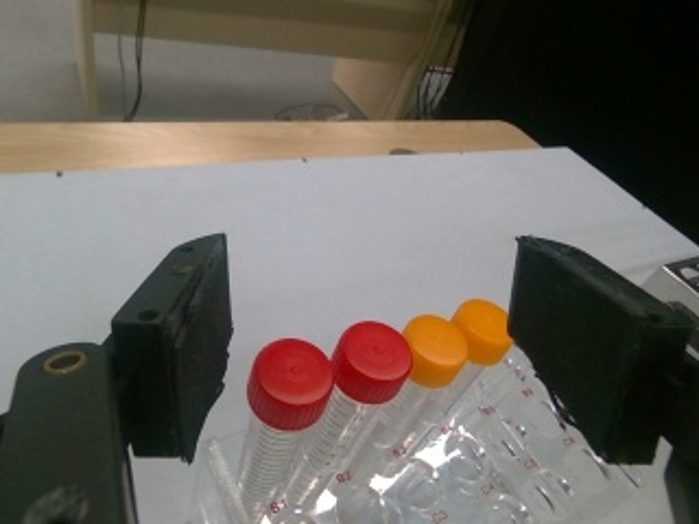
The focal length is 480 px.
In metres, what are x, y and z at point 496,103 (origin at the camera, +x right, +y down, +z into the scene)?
(0.444, -0.479, 1.460)

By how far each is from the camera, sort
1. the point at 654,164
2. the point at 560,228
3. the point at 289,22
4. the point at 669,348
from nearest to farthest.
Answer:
the point at 669,348
the point at 560,228
the point at 654,164
the point at 289,22

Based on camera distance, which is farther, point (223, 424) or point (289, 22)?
point (289, 22)

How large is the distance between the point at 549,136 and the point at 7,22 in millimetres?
2191

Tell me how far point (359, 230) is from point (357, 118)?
189.7 centimetres

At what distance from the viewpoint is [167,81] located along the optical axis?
1.956 meters

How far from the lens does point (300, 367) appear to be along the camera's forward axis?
118 millimetres

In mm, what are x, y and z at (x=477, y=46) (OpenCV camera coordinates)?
(383, -648, 1447)

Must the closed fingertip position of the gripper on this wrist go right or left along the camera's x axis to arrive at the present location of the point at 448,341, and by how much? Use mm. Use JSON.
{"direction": "right", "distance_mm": 27}

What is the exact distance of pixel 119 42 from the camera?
4.392 ft

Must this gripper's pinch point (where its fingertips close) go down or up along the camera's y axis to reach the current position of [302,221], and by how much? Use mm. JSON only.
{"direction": "up", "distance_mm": 33}

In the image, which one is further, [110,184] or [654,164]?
[654,164]

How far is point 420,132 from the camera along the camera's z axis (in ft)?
1.980

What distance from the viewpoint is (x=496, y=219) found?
457 millimetres

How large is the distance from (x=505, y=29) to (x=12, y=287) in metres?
1.491

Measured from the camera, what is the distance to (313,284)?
32.3 cm

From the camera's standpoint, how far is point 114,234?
30.2 cm

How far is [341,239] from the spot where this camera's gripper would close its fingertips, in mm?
258

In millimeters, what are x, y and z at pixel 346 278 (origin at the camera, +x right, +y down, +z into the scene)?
(-3, 12, 337)

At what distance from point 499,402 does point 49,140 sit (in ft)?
1.300

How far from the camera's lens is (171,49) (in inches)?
87.27

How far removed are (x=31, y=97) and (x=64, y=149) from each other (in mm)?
1562

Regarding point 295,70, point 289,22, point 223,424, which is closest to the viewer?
point 223,424

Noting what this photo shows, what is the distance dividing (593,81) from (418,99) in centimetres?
83.0

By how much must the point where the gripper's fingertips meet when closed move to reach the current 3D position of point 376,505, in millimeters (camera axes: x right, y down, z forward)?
(6, 80, 48)

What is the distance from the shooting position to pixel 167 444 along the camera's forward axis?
0.233ft
